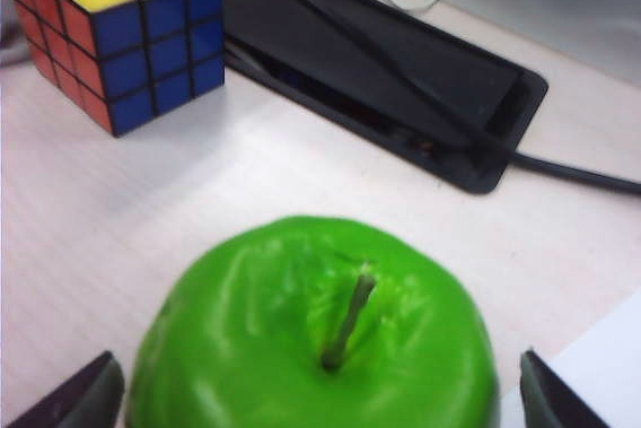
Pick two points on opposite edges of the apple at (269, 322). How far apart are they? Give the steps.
Actual size ≈ 6.8 cm
Opposite edges: (152, 322), (483, 322)
Size in the image = 483 - 152 = 331 px
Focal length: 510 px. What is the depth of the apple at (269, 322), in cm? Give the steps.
Distance = focal length * actual size / size in the image = 510 * 6.8 / 331 = 10.5 cm
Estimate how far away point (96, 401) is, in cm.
8.2
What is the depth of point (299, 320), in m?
0.098
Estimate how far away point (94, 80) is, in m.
0.191
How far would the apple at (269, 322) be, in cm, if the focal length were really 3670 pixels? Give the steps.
Distance = focal length * actual size / size in the image = 3670 * 6.8 / 331 = 75.4 cm
